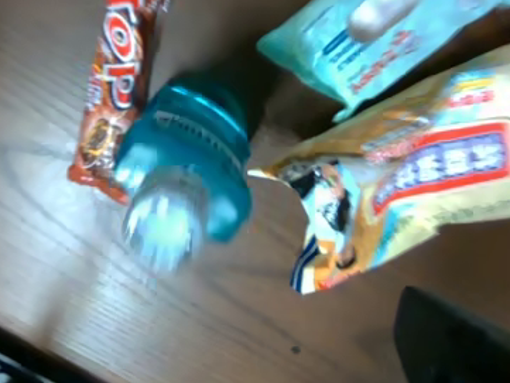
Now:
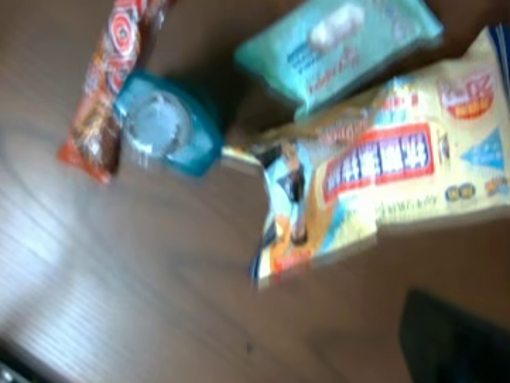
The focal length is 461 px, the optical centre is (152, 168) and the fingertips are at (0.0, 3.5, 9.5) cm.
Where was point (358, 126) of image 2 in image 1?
[414, 134]
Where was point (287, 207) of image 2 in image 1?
[331, 233]
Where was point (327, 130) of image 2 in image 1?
[375, 146]
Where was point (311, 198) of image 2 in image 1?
[358, 218]
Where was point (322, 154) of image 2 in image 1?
[371, 175]
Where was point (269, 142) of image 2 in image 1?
[305, 161]
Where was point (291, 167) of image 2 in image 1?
[334, 194]
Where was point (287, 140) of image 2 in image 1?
[327, 162]
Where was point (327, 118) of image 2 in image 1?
[375, 128]
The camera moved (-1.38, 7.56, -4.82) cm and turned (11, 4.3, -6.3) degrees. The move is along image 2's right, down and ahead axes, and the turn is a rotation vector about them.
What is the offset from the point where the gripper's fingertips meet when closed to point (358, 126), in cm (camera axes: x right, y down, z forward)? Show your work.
Match in image 1: (414, 134)
Lens distortion: small
With the camera's turn undone = (414, 134) rotated by (-11, -4.3, 6.3) degrees = (370, 249)
Parallax in y = 249 - 126 = 123 px
Pixels from centre = 249 - 168 = 81 px
Depth = (focal length × move down - pixels from centre × move ahead) / parallax = (461 × 7.56 - 81 × (-4.82)) / 123 = (3485.16 - (-390.42)) / 123 = 3875.58 / 123 = 31.5 cm
Right of the camera = (x - centre x) × depth / focal length = (358 - 152) × 31.5 / 461 = 14.1 cm
Down from the camera = (y - centre y) × depth / focal length = (126 - 168) × 31.5 / 461 = -2.9 cm
From the fingertips = (right, down, depth) - fingertips = (14.1, -2.9, 31.5) - (0.0, 3.5, 9.5) = (14.1, -6.4, 22.0) cm
Between the fingers? no
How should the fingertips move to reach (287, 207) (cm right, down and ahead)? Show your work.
Match in image 1: (331, 233)
Lens distortion: small
With the camera's turn undone = (331, 233) rotated by (-11, -4.3, 6.3) degrees = (287, 342)
Parallax in y = 342 - 207 = 135 px
Pixels from centre = 342 - 168 = 174 px
Depth = (focal length × move down - pixels from centre × move ahead) / parallax = (461 × 7.56 - 174 × (-4.82)) / 135 = (3485.16 - (-838.68)) / 135 = 4323.84 / 135 = 32.0 cm
Right of the camera = (x - centre x) × depth / focal length = (287 - 152) × 32.0 / 461 = 9.4 cm
Down from the camera = (y - centre y) × depth / focal length = (207 - 168) × 32.0 / 461 = 2.7 cm
From the fingertips = (right, down, depth) - fingertips = (9.4, 2.7, 32.0) - (0.0, 3.5, 9.5) = (9.4, -0.8, 22.5) cm
Between the fingers? no
